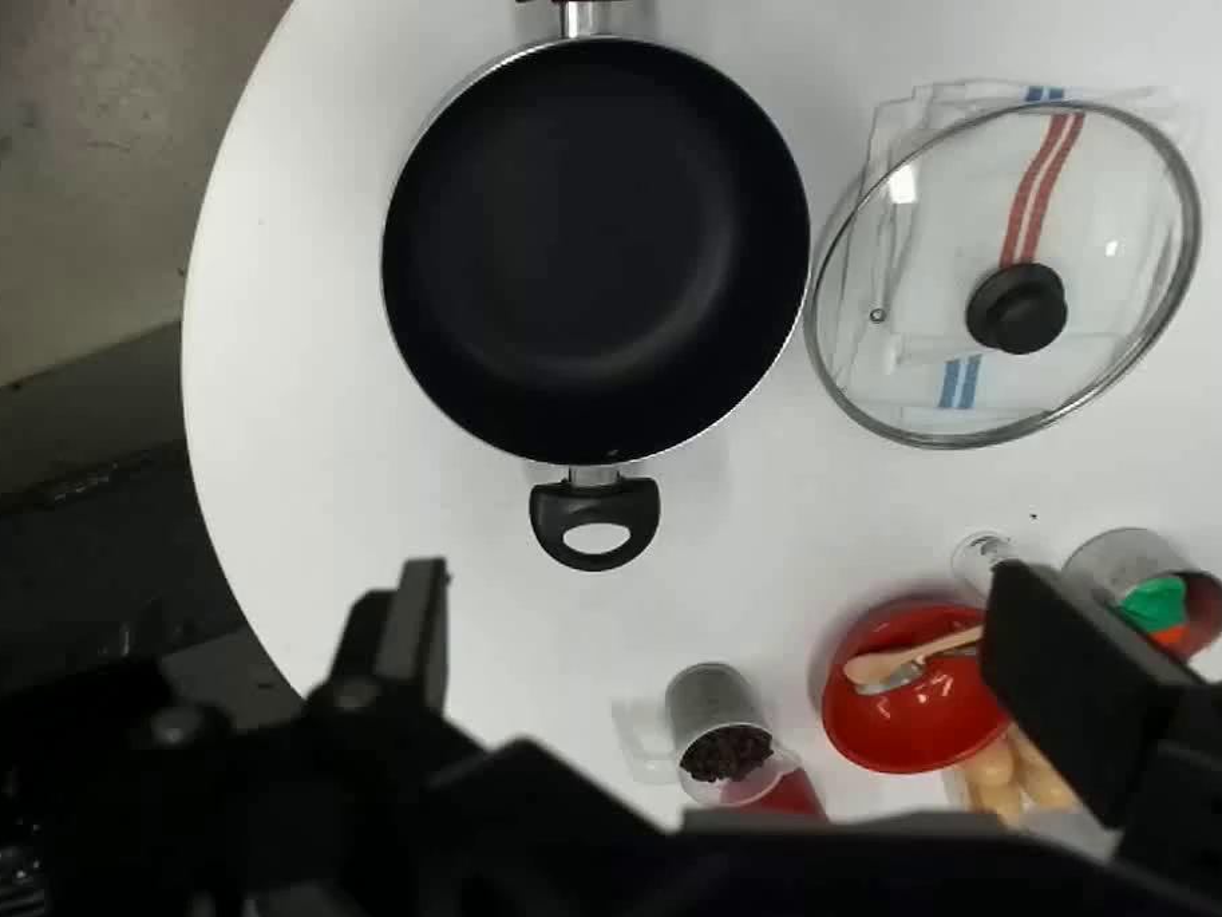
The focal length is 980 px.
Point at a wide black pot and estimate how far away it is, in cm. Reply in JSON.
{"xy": [593, 255], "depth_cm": 66.0}
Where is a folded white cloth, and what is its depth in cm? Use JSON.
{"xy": [946, 109], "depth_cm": 62.8}
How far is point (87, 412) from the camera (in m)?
1.218
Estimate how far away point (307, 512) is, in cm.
74.3
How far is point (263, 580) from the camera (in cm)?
76.9
